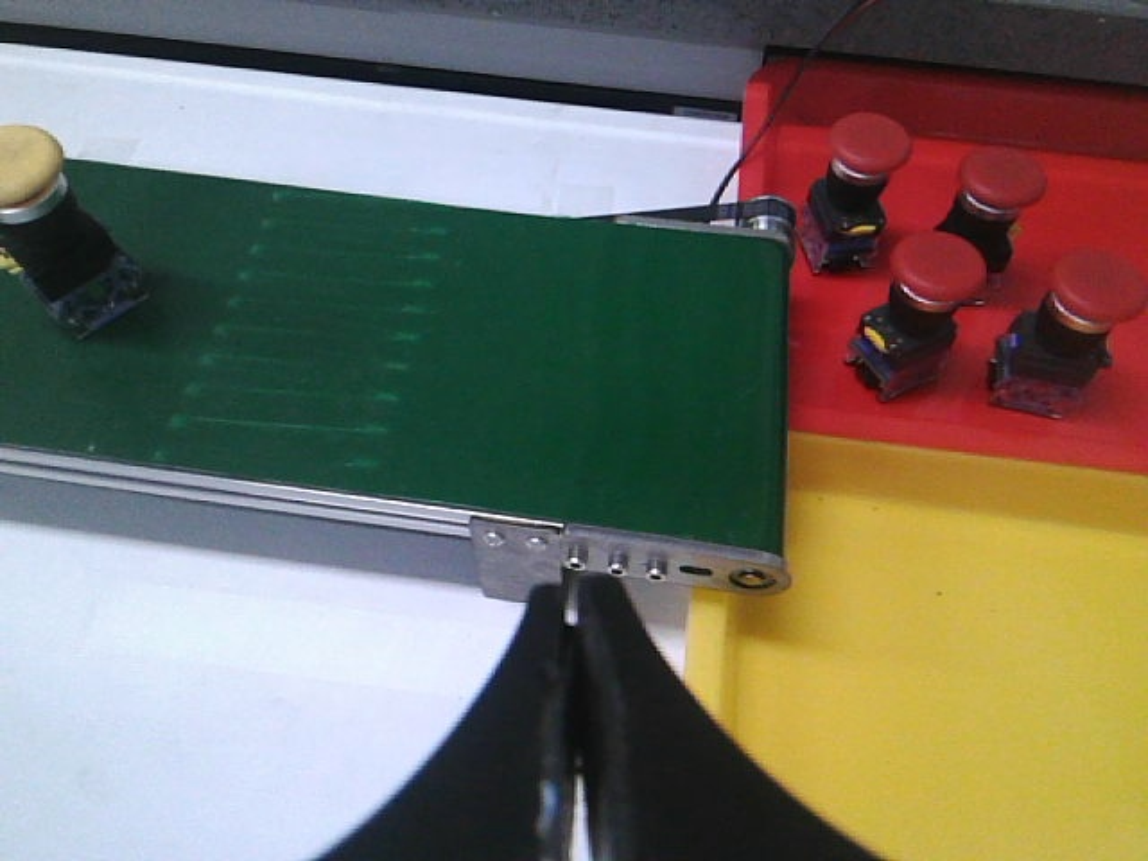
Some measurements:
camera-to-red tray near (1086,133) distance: 0.50 meters
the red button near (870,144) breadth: 0.03 meters
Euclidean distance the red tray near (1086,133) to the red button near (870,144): 0.18 meters
